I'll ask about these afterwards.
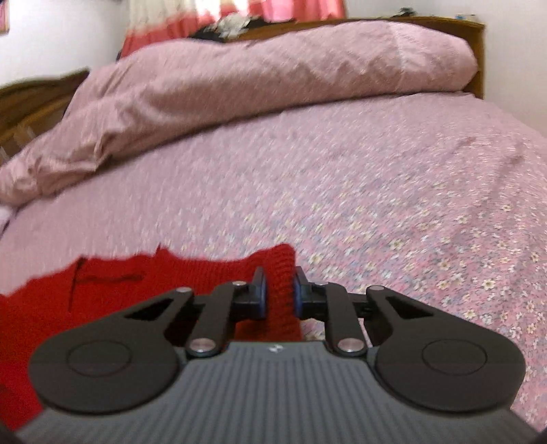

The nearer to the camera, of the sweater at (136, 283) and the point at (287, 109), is the sweater at (136, 283).
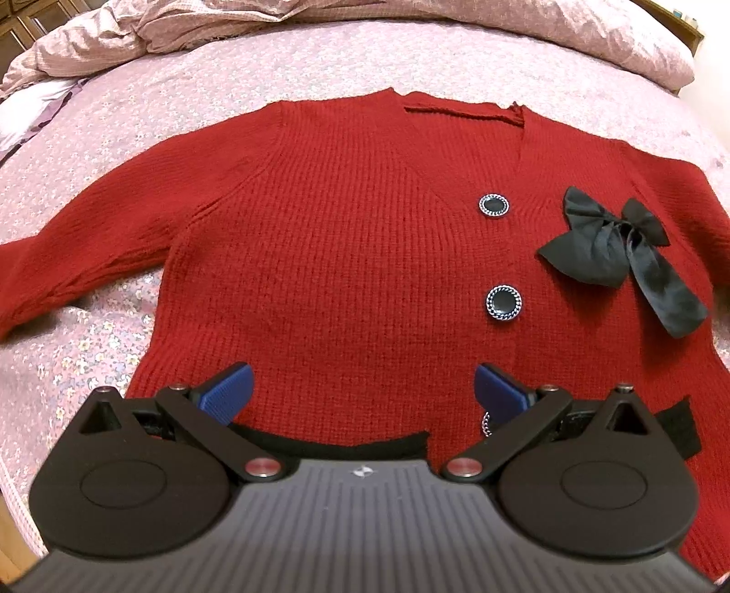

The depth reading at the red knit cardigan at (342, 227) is 219 mm.
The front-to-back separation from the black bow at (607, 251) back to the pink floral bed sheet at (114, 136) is 112 mm.
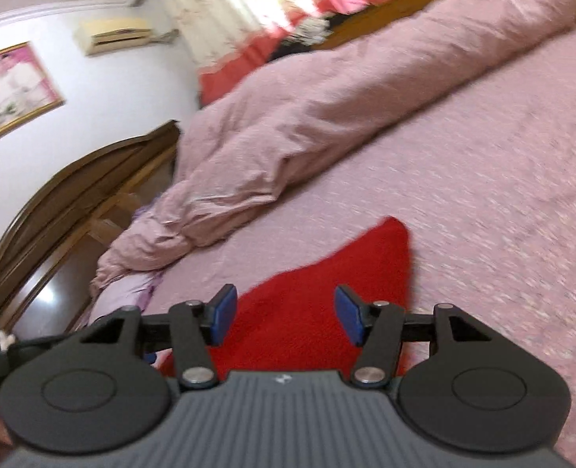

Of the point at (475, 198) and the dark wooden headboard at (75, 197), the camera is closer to the point at (475, 198).
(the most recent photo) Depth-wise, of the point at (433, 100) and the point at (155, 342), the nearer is the point at (155, 342).
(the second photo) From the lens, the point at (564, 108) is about 352 mm away.
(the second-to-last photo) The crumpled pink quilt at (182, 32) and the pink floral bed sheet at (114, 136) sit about 358 mm from each other.
